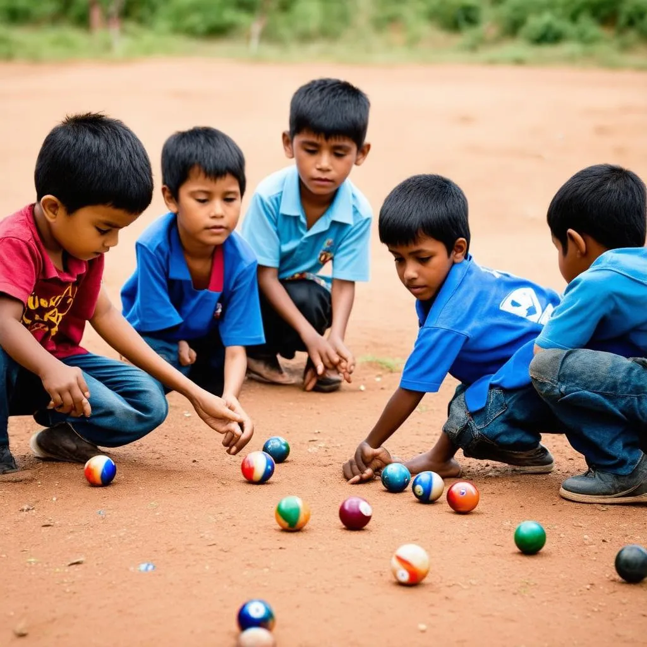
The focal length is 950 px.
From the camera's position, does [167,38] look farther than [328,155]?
Yes

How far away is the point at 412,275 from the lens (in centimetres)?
461

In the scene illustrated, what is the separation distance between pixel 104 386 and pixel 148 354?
0.29m

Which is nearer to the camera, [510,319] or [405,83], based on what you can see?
[510,319]

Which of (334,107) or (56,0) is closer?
(334,107)

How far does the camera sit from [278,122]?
58.3ft

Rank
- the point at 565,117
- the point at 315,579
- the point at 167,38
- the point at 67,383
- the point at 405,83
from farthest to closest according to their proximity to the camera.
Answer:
the point at 167,38 > the point at 405,83 > the point at 565,117 > the point at 67,383 > the point at 315,579

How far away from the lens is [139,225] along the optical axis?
41.0ft

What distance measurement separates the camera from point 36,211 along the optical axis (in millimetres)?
4512

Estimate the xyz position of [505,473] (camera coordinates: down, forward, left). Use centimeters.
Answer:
(78, 491, -94)

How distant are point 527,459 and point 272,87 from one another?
1731cm

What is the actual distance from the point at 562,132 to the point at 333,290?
11.3m

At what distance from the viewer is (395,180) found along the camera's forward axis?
14.6m

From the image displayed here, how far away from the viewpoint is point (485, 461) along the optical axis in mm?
5234

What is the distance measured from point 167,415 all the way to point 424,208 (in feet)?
6.67

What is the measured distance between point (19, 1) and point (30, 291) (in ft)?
102

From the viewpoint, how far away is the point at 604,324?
4.31m

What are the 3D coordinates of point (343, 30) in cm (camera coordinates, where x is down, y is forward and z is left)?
(-910, 2941, -62)

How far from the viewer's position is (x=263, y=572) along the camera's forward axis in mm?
3418

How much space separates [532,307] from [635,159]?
11300 mm

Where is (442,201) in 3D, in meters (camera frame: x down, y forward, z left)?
(-0.59, 4.63, -0.58)

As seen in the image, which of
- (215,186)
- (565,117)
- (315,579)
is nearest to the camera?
(315,579)

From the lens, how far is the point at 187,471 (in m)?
4.79
